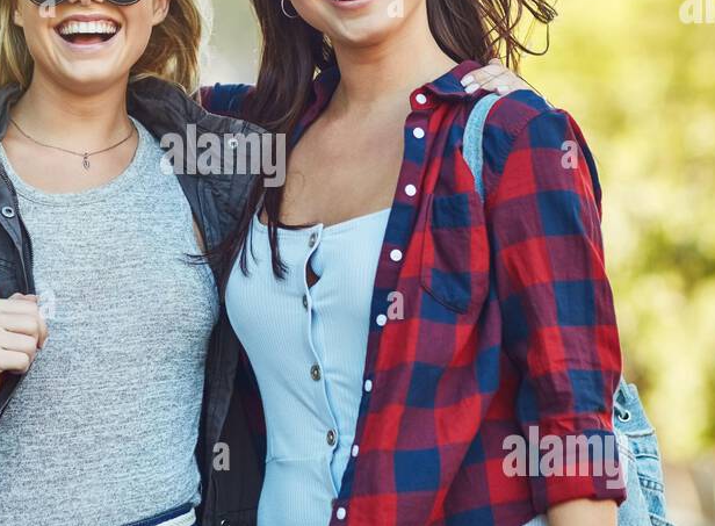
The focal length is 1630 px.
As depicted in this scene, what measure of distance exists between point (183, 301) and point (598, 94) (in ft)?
50.0

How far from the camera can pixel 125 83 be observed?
2.97 meters

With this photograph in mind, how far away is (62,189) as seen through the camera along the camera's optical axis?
2818 mm

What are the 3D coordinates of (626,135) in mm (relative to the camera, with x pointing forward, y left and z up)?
(17620, -2856, 1366)

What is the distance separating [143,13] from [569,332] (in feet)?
3.19

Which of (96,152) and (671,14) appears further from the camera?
(671,14)

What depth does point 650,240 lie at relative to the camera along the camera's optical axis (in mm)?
17392

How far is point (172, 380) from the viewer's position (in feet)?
9.13

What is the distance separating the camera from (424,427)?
2548mm

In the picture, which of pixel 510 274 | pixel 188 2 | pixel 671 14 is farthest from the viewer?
pixel 671 14

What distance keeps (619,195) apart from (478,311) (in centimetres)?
1513

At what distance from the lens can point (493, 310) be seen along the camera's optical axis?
101 inches

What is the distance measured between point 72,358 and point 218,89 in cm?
76

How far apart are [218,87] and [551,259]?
100 cm

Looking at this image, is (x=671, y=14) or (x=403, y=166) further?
(x=671, y=14)

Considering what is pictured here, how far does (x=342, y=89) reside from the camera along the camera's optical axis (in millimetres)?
2980

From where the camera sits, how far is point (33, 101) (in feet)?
9.57

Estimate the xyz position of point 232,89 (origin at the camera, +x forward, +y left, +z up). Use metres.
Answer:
(3.22, 0.25, 0.34)

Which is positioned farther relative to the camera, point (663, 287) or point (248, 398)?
point (663, 287)

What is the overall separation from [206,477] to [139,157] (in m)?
0.59

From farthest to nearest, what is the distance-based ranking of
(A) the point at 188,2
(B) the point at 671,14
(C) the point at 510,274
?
(B) the point at 671,14
(A) the point at 188,2
(C) the point at 510,274

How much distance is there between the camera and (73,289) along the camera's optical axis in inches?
107

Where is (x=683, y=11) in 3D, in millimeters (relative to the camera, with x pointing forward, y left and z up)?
(15898, -3123, 2427)
